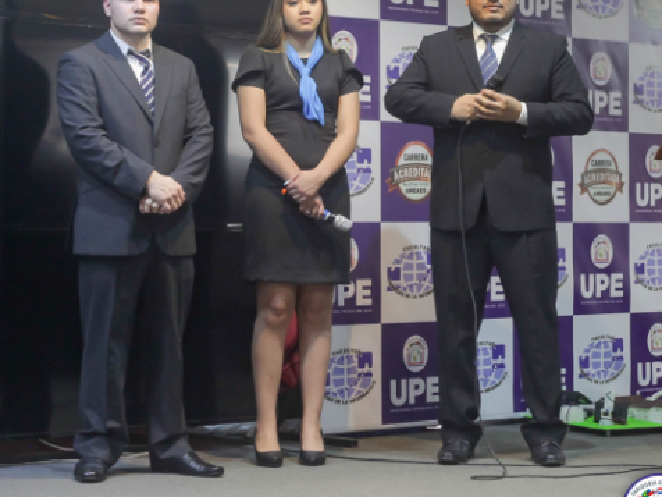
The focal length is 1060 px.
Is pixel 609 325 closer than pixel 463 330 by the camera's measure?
No

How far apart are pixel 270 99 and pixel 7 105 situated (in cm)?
95

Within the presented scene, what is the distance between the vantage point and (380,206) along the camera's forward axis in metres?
4.50

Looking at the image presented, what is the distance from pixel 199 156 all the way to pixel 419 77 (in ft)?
2.78

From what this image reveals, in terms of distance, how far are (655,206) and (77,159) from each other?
3019 millimetres

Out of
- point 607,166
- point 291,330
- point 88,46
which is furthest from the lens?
point 607,166

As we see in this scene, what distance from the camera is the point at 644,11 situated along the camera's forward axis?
5.21m

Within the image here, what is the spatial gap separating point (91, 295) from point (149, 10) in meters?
0.95

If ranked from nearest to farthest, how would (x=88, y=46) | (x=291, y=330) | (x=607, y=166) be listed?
(x=88, y=46) → (x=291, y=330) → (x=607, y=166)

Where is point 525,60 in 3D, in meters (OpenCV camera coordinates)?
(0.67, -0.65, 3.69)

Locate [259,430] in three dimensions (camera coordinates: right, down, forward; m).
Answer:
(-0.25, 0.63, 3.66)

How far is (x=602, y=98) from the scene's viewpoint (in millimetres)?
5087

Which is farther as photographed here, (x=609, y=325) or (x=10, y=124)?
(x=609, y=325)

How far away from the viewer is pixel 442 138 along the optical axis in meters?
3.69

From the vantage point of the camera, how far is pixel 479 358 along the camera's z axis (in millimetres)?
4719

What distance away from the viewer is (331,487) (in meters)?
3.26

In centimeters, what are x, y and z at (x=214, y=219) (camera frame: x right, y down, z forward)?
(-45, -11, 412)

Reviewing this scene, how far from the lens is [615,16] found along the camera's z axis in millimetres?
5134

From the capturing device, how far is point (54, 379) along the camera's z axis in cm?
382

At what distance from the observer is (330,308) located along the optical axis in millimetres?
3701

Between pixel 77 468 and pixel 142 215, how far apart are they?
828 mm

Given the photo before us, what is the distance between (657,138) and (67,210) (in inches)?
116

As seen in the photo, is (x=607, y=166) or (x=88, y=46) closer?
(x=88, y=46)
